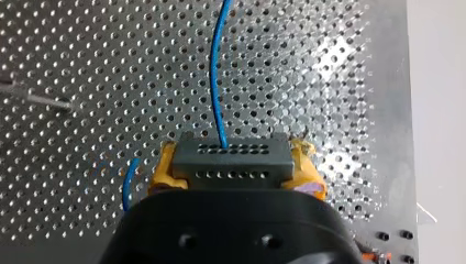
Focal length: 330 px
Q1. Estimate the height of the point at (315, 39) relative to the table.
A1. Around 0.00 m.

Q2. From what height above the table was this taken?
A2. Around 0.40 m.

